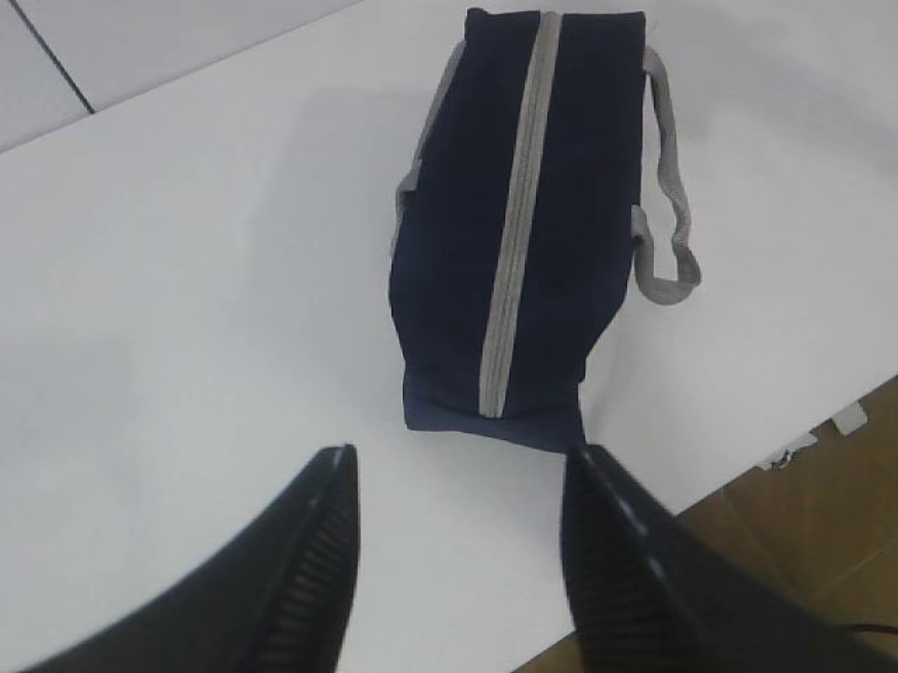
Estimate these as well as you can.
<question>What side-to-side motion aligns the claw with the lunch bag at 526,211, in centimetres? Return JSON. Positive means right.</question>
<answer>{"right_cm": 3.6}</answer>
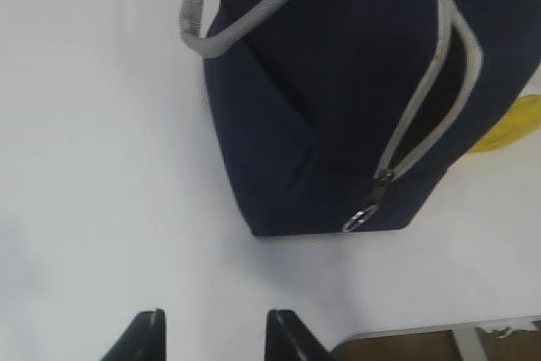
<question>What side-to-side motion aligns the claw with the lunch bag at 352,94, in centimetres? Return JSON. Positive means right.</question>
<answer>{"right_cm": 8.1}</answer>
